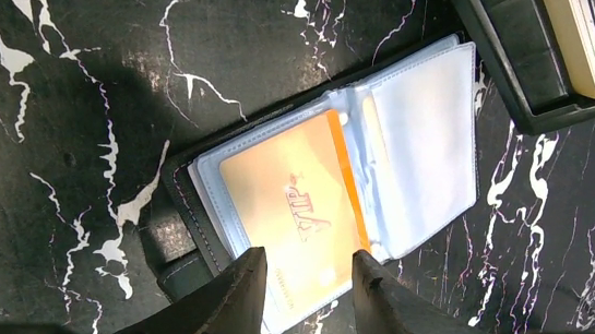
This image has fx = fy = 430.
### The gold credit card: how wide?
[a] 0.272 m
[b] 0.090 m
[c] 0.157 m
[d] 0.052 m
[d] 0.052 m

